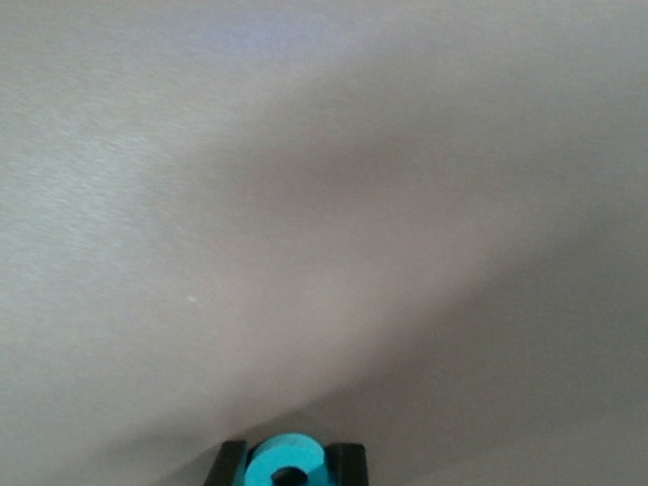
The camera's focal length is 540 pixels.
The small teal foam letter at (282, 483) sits 0.15 m from the camera.
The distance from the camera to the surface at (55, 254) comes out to 0.15 m.
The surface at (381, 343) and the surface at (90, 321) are 0.08 m apart.
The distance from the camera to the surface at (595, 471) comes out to 0.16 m.
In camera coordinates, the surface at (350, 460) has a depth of 0.14 m.
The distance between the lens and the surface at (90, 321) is 0.15 m.
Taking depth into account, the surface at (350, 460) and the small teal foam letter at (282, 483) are 0.02 m apart.
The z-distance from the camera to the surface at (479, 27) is 0.14 m.
